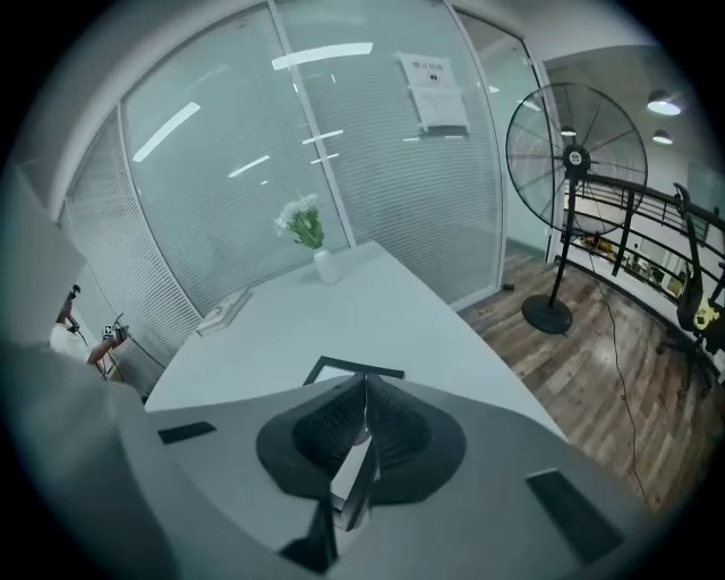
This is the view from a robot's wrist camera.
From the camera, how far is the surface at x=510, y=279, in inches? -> 54.4 in.
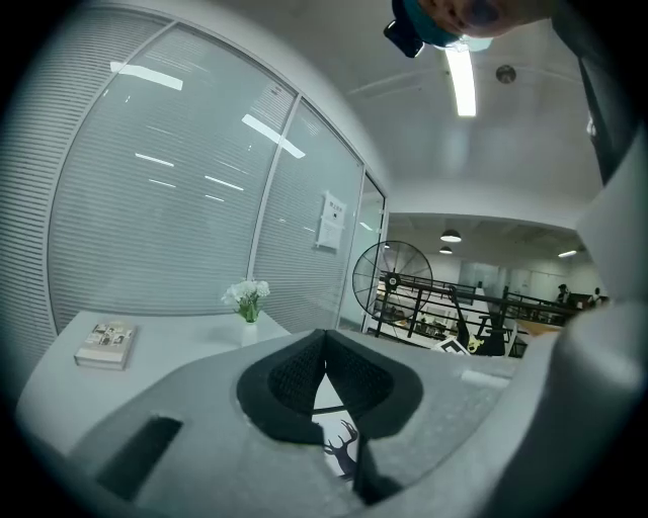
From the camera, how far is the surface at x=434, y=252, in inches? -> 225.7 in.
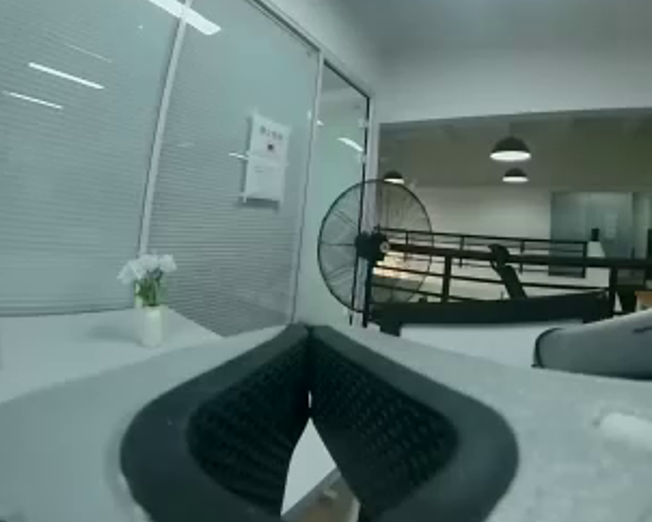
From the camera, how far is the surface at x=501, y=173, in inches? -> 249.9 in.
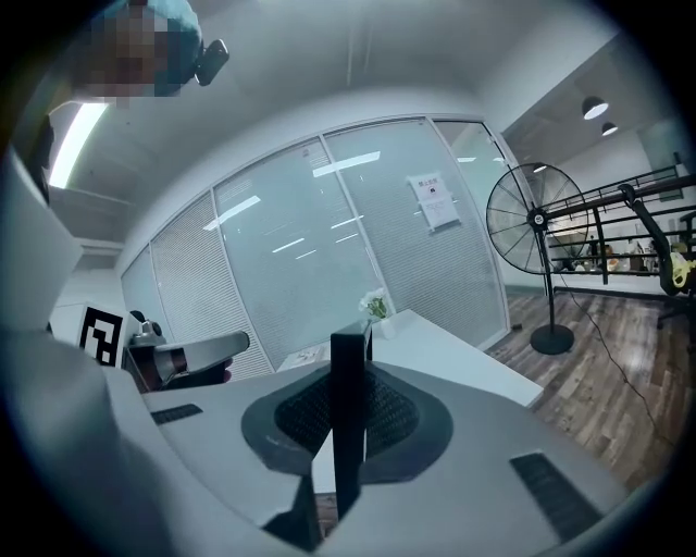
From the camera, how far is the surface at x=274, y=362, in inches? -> 47.6 in.
